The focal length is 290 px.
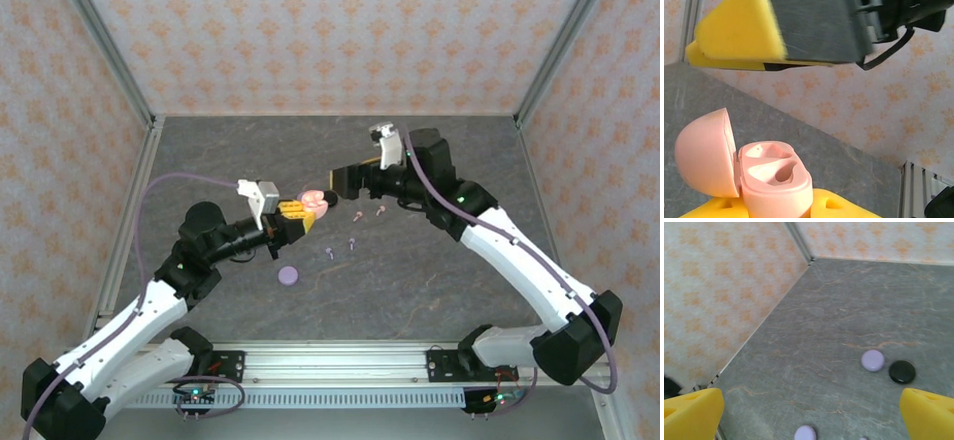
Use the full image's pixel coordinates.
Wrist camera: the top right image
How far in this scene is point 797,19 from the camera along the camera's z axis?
4.34 inches

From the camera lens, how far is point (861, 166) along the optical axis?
692 mm

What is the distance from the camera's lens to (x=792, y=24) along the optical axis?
0.360ft

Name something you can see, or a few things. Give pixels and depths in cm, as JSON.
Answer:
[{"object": "pink charging case", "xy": [775, 195], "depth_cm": 7.2}]

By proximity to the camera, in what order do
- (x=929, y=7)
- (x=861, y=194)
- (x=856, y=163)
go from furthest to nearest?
(x=856, y=163), (x=861, y=194), (x=929, y=7)

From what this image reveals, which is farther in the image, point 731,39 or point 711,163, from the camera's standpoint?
point 731,39

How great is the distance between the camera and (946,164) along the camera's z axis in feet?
2.482

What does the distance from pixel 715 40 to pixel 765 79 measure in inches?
28.58

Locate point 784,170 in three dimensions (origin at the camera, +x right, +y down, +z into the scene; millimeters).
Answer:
(-7, 18, 84)

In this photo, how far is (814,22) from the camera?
11.3 cm

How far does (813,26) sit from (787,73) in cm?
69.8

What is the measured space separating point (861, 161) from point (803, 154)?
0.152 metres

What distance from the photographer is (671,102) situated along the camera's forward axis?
64.4 centimetres

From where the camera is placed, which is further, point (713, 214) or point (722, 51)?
point (722, 51)

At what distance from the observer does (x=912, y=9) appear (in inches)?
7.55

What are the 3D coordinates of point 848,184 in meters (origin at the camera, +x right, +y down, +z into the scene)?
(0.081, 0.157, 0.614)

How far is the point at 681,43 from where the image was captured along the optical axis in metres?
0.847

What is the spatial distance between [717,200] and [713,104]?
2.157ft
